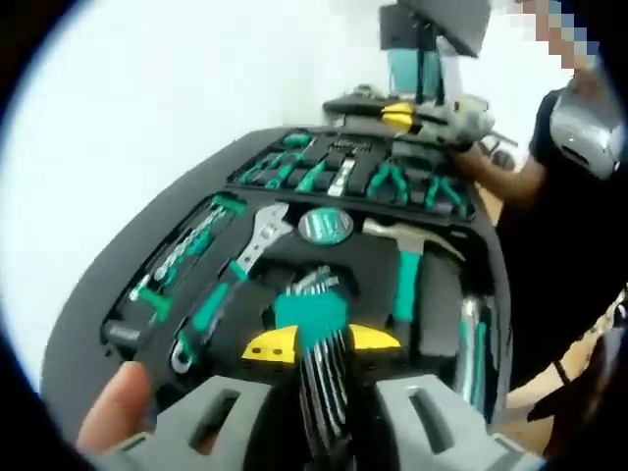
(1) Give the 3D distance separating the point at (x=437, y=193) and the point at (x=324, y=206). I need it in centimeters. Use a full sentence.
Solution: In the real scene, the point at (x=437, y=193) and the point at (x=324, y=206) are separated by 15.7cm, point to point.
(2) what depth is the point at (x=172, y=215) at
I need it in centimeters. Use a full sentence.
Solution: The point at (x=172, y=215) has a depth from the camera of 28.5cm.
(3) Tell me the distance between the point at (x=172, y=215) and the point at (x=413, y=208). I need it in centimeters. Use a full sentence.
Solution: The segment joining the point at (x=172, y=215) and the point at (x=413, y=208) has a length of 36.0cm.
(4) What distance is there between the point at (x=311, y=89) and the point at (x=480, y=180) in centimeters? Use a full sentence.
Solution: Measured in 3D, the distance from the point at (x=311, y=89) to the point at (x=480, y=180) is 102.7cm.
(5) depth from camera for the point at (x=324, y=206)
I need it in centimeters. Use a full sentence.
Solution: From the viewpoint of this photo, the point at (x=324, y=206) is 23.1cm away.
